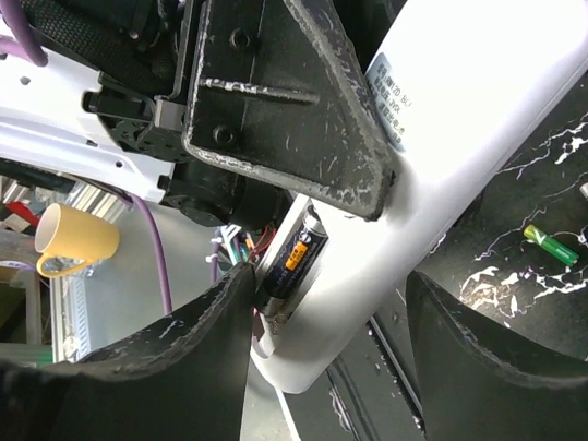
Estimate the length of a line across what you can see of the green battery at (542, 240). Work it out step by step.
True span ~ 4.3 cm
Edge pixels: (525, 228), (575, 262)
Apparent span = sqrt((575 - 525)**2 + (262 - 228)**2) = 60 px
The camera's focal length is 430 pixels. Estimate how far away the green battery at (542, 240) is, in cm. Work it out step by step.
Depth = focal length * true span / apparent span = 430 * 4.3 / 60 = 30.8 cm
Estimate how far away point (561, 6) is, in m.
0.08
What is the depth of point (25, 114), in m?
0.27
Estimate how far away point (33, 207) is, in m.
0.95
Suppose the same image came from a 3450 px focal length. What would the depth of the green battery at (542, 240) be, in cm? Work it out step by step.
Depth = focal length * true span / apparent span = 3450 * 4.3 / 60 = 247.2 cm
